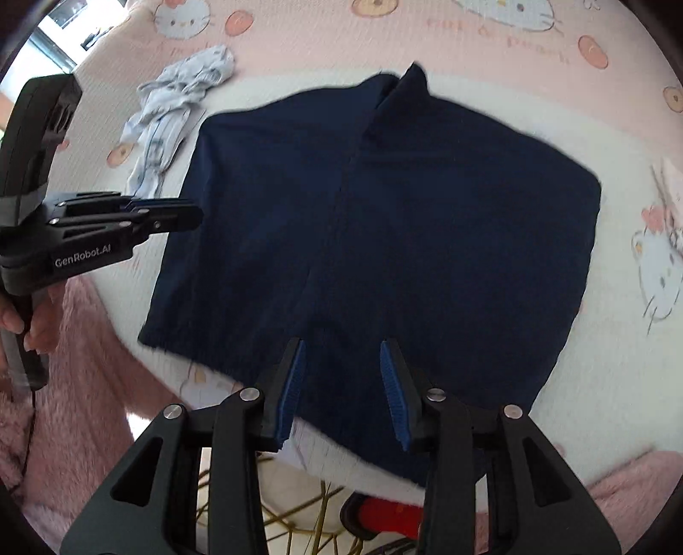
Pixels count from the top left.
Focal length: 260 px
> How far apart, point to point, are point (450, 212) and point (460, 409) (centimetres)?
Looks like 13.1 cm.
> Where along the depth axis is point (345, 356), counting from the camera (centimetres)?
That's 15.2 cm.
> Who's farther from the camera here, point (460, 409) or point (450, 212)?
Point (450, 212) is further.
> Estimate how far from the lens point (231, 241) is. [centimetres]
Depth: 19.4 cm.
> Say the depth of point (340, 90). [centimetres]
21.9 cm.
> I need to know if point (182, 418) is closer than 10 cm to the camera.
Yes.
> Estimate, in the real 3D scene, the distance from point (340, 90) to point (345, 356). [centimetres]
24.8 cm
